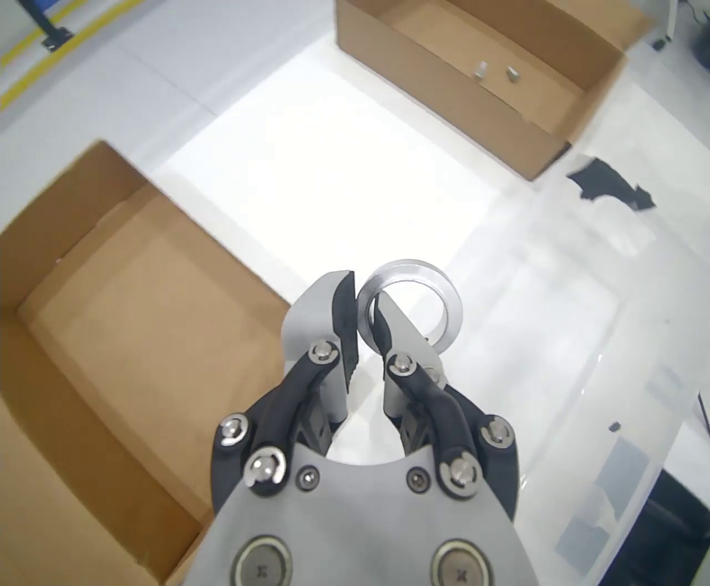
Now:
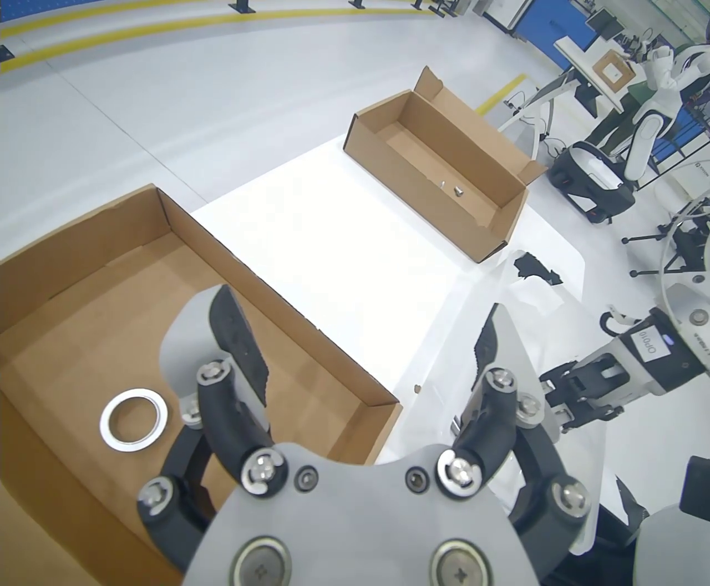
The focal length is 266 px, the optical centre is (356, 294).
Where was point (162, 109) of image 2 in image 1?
[207, 49]
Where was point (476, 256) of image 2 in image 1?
[527, 171]
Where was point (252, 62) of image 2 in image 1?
out of view
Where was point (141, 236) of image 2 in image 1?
[117, 193]
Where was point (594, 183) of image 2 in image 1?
out of view
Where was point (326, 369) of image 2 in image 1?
hidden
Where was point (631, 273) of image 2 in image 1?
out of view
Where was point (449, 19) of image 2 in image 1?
out of view
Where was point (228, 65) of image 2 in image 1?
out of view
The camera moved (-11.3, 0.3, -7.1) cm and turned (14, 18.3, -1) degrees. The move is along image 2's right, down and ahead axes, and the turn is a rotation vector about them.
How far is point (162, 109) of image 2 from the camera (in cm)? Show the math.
Same point in image 1: (207, 49)
Lens distortion: too large to triangulate
Depth by eye: about 113.4 cm
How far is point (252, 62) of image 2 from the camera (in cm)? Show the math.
Same point in image 1: out of view, so can't triangulate
Depth by eye: about 150.3 cm
